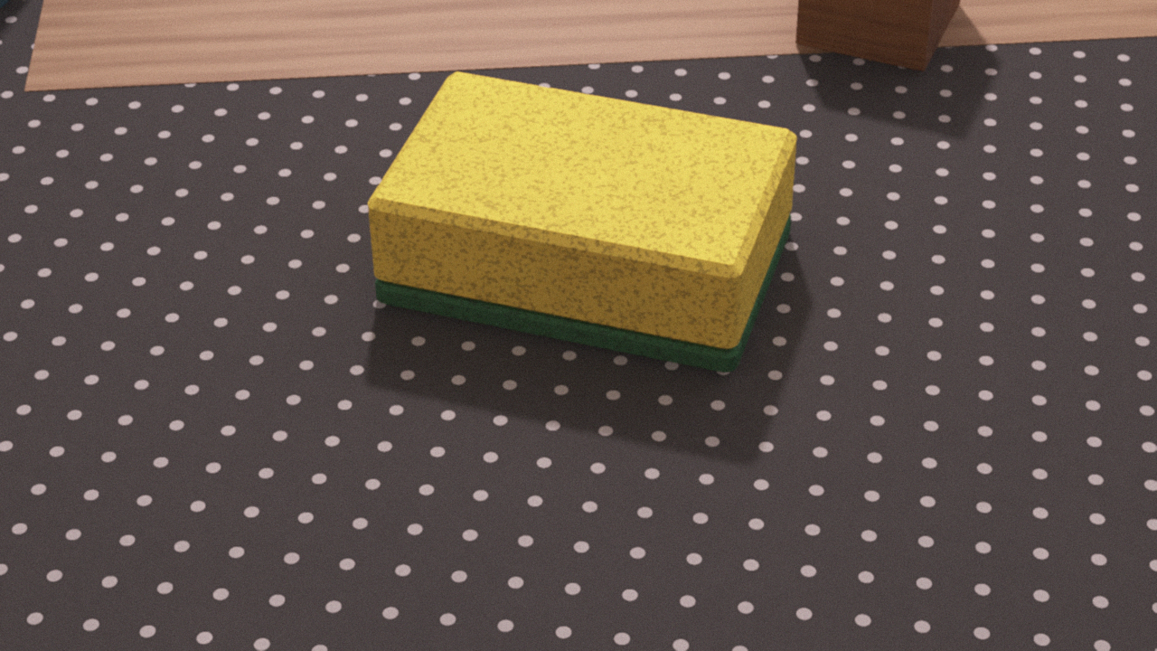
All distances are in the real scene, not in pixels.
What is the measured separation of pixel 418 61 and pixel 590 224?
121mm

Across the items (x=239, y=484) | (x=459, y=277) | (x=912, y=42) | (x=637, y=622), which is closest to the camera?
(x=637, y=622)

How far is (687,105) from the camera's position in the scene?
1.813 ft

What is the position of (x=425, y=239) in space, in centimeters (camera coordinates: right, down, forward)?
(-3.4, -1.9, 47.6)

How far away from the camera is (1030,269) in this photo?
501mm

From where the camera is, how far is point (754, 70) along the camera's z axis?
0.56 metres

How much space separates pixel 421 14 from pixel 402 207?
0.416 ft

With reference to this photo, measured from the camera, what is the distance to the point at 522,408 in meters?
0.47

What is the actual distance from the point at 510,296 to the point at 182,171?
0.10 m

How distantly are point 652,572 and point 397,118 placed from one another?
168mm

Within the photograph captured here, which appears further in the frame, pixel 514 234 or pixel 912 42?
pixel 912 42

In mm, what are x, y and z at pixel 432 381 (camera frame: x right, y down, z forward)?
(-32, 12, 474)

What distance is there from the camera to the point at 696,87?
559 millimetres

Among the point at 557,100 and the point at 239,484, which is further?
the point at 557,100

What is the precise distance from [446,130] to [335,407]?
7.1cm

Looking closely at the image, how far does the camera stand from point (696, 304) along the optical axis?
1.520 ft

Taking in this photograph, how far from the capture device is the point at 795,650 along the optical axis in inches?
16.31

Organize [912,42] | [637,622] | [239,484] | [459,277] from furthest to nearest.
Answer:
[912,42] → [459,277] → [239,484] → [637,622]

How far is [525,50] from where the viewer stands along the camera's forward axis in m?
0.57

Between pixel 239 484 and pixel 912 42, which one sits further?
pixel 912 42

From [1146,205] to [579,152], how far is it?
141 mm

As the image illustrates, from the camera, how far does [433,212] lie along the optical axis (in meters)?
0.47

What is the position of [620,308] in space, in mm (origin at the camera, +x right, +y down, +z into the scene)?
(9, -4, 471)
